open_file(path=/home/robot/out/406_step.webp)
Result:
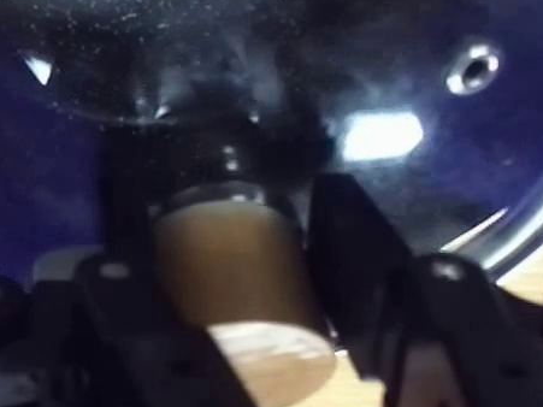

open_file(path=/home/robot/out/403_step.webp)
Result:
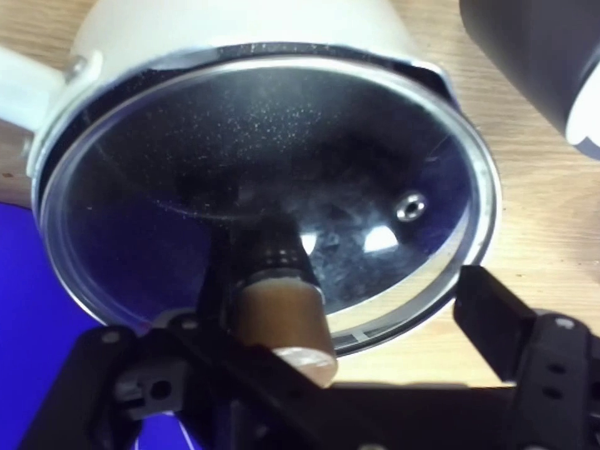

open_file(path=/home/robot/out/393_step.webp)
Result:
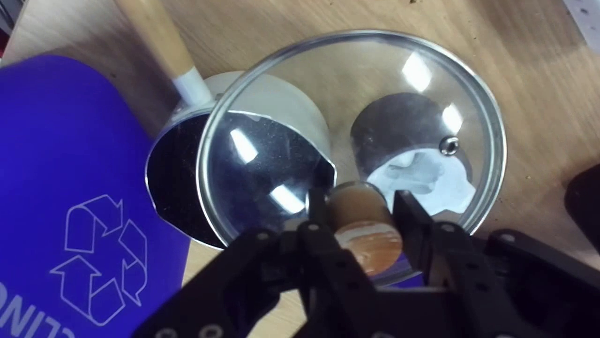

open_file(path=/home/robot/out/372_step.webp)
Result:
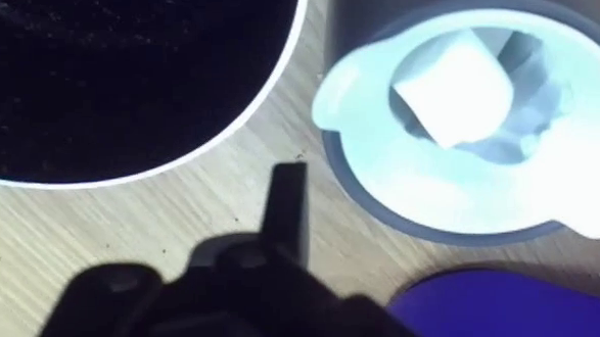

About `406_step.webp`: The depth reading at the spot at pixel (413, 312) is 126 millimeters.
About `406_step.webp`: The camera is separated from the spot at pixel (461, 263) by 140 millimeters.
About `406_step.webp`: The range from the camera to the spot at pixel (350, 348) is 154 millimeters.
